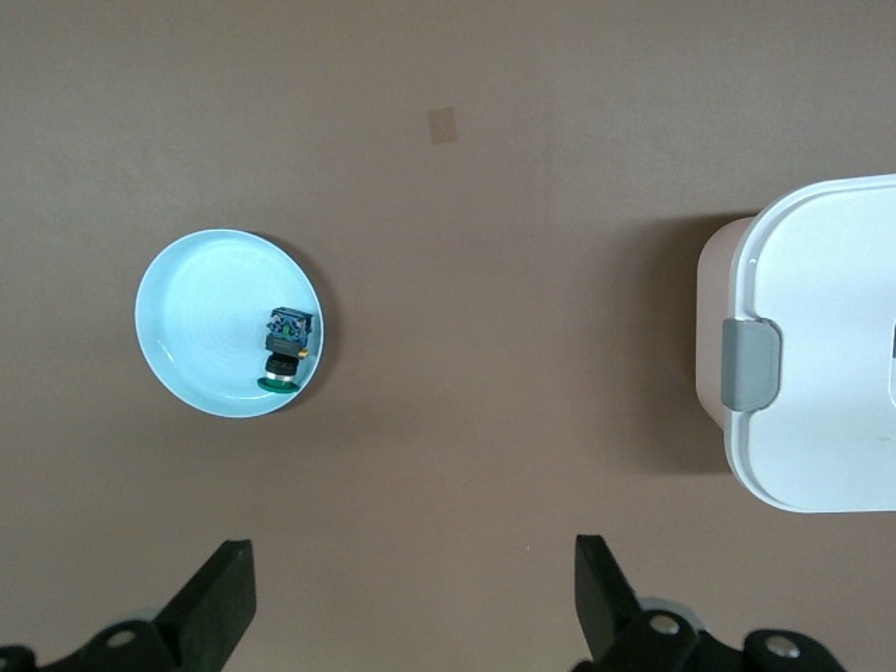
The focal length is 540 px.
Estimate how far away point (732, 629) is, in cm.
57.8
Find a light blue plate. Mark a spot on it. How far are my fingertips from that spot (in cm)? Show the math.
Where the fingertips would meet: at (418, 547), depth ≈ 16.4 cm
Light blue plate: at (210, 293), depth ≈ 53.3 cm
Forward = object depth - fingertip depth = 53.3 - 16.4 = 36.9 cm
Right of the fingertips ≈ -22.8 cm
Down from the fingertips ≈ -11.0 cm
Total distance = √(forward² + right² + down²) = √(36.9² + (-22.8)² + (-11.0)²) = 44.7 cm
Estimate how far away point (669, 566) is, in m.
0.567
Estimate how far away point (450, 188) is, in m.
0.502
